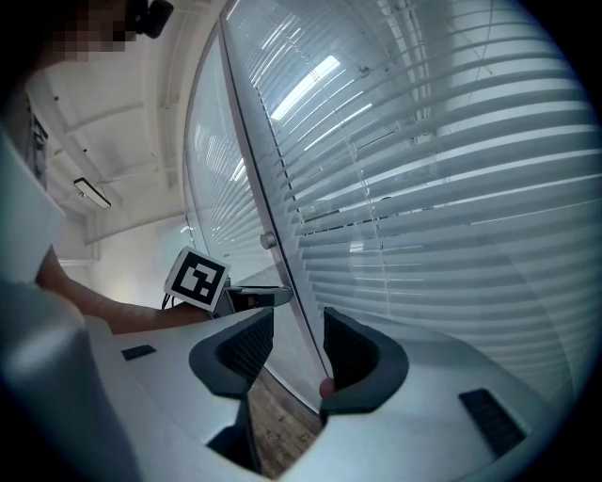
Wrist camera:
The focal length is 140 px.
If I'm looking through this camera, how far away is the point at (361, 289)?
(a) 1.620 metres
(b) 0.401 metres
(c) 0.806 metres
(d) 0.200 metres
(d) 0.200 metres
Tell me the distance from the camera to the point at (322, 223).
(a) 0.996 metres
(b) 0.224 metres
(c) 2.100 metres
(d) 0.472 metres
(b) 0.224 metres
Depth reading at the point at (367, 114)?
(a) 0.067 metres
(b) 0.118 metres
(b) 0.118 metres
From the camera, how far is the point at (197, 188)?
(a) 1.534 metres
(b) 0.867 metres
(b) 0.867 metres
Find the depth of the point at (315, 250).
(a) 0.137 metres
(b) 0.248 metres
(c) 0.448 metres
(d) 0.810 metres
(b) 0.248 metres
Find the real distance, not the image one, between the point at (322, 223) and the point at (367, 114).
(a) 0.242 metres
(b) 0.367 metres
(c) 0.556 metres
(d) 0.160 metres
(d) 0.160 metres
